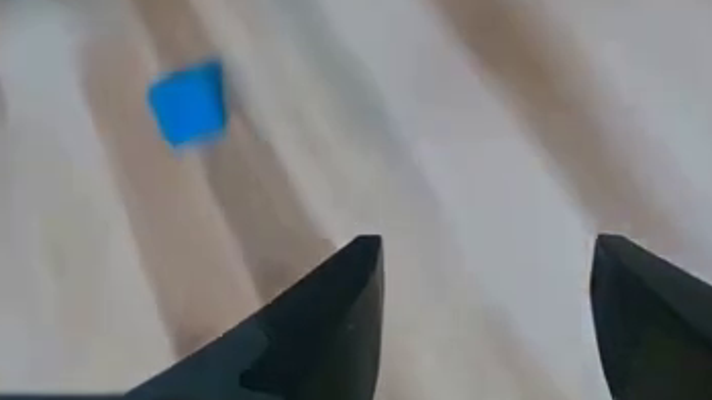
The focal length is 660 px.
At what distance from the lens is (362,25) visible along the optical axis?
12.34 inches

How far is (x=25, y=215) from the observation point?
349mm

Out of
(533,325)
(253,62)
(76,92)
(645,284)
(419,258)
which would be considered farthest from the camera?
(76,92)

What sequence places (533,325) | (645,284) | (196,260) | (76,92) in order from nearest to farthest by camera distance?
(645,284), (533,325), (196,260), (76,92)

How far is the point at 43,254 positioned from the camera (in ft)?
1.104

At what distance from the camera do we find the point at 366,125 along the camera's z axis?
0.970ft

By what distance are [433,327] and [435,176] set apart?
0.062m

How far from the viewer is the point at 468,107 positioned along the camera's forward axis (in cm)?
28.1

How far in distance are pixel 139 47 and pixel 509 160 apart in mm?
209

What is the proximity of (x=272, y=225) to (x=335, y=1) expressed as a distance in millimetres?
115

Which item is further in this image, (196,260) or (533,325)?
(196,260)

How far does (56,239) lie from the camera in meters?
0.336

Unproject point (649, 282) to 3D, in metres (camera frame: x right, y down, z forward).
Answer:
(0.038, 0.011, 0.083)

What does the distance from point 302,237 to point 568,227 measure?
0.112 metres

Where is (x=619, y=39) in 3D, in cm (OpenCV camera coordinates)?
(11.2, -6.8, 26.5)

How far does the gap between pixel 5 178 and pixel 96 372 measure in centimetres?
12.4

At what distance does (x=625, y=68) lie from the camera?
0.261 metres

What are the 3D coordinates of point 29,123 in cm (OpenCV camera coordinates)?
(-17.2, -4.1, 36.8)

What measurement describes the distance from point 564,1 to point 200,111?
175 mm

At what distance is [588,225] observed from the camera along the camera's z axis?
248mm

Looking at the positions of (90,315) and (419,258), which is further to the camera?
(90,315)

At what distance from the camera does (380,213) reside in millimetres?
280

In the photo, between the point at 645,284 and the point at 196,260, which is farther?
the point at 196,260
